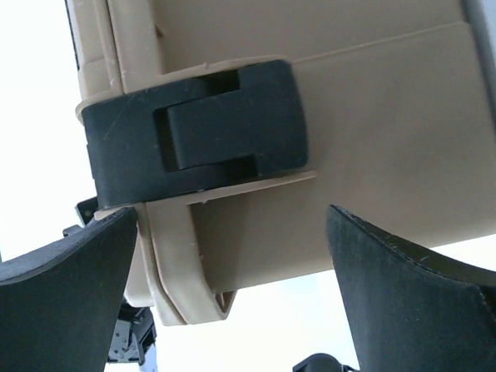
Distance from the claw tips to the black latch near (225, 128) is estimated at four centimetres.
